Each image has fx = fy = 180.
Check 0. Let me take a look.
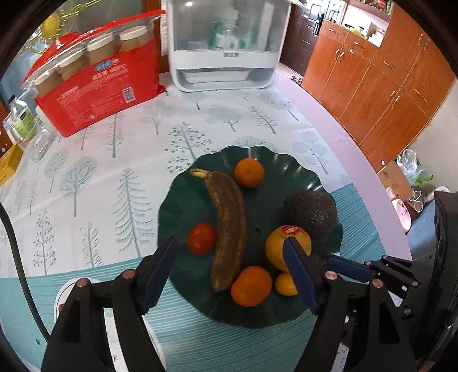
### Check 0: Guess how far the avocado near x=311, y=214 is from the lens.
18 centimetres

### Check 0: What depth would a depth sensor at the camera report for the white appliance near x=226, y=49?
27 centimetres

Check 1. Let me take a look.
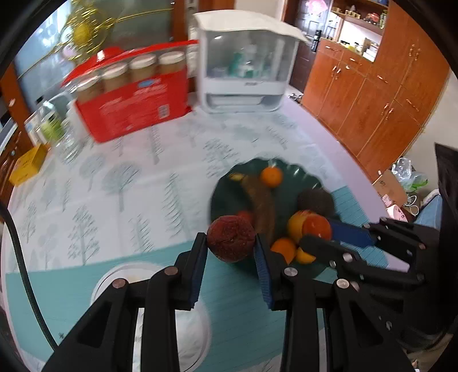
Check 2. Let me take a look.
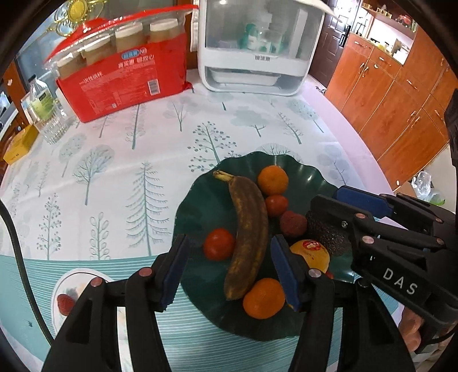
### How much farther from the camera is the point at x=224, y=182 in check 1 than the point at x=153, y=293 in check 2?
24 centimetres

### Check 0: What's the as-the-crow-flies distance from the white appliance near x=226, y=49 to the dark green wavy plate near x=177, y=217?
33 centimetres

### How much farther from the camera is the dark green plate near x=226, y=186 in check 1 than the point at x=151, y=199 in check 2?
8 centimetres

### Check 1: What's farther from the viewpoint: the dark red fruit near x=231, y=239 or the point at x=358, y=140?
the point at x=358, y=140

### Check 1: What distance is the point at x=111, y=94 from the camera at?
28 centimetres

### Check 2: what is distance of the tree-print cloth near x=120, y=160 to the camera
25 centimetres

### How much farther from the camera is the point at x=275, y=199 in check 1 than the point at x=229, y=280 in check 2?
15 centimetres

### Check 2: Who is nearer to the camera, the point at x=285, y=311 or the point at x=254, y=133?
the point at x=285, y=311

